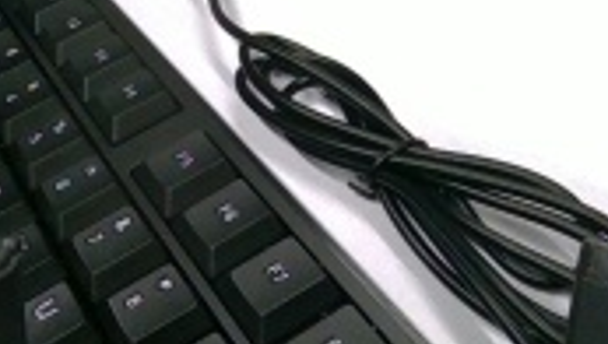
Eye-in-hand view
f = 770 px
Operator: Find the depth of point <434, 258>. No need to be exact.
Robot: 6 in
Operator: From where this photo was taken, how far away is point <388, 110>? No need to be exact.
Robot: 8 in
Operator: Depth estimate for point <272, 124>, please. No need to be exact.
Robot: 8 in
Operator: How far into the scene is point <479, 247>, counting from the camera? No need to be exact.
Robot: 6 in
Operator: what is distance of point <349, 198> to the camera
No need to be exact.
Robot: 7 in
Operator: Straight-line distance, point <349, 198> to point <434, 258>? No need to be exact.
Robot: 1 in
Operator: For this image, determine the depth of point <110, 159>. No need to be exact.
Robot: 7 in
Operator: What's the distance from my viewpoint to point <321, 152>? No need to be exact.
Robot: 7 in
